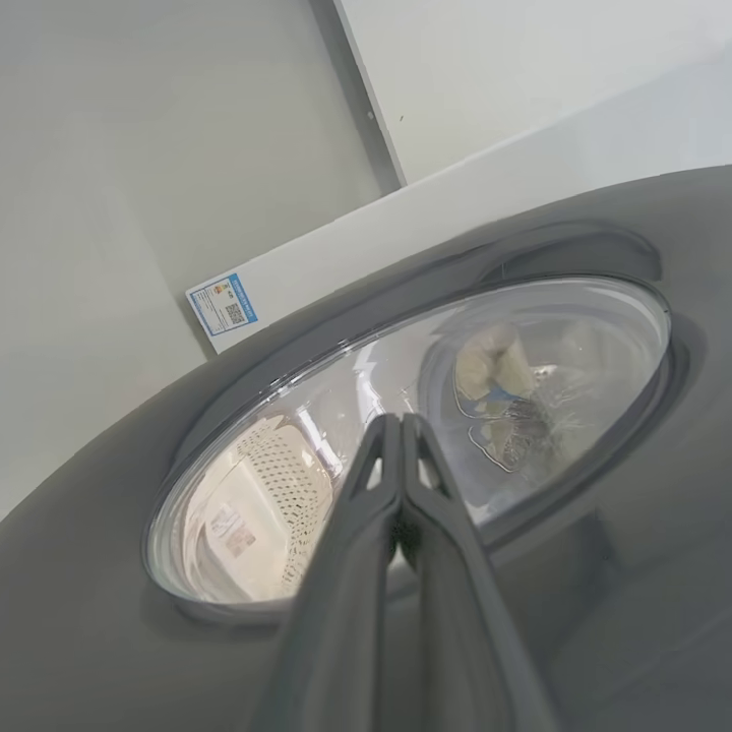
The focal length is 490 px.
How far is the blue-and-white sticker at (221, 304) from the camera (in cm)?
67.0
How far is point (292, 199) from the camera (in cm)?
97.0
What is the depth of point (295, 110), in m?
1.04
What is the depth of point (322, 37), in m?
1.18
